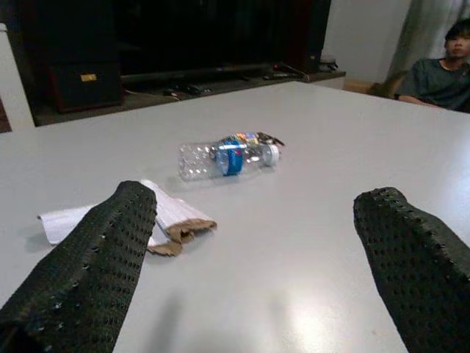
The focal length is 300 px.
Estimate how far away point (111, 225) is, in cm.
7.2
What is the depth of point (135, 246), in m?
0.085
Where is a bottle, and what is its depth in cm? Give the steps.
Position in the image: (240, 154)
Opposite edges: (179, 164), (277, 147)
Size in the image = sqrt((277 - 179)^2 + (164 - 147)^2) = 99 px
Physical size ≈ 14.2 cm
Depth = focal length * physical size / size in the image = 300 * 14.2 / 99 = 43.0 cm
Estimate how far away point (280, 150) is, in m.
0.516
